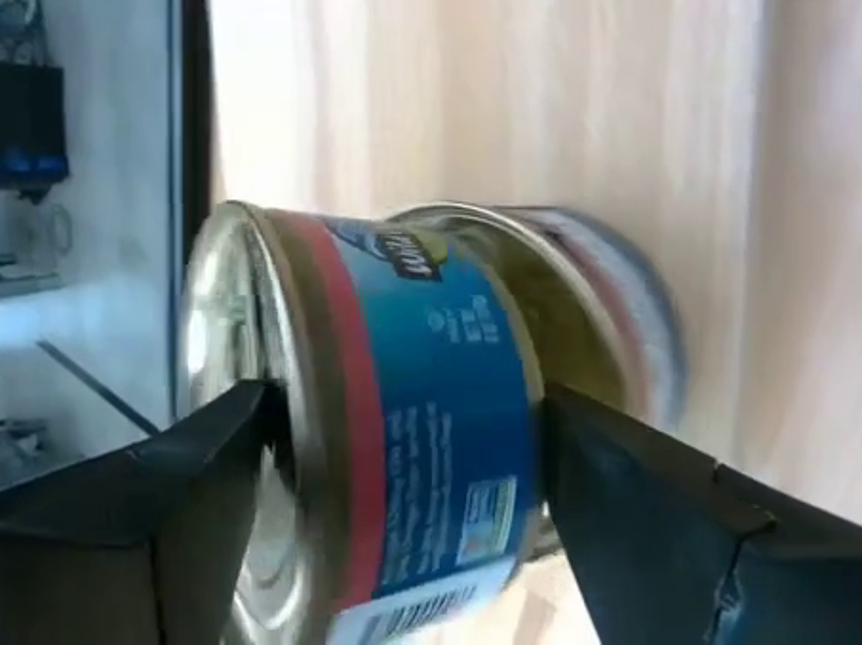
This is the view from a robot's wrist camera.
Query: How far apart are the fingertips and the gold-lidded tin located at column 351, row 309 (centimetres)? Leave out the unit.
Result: 2.6
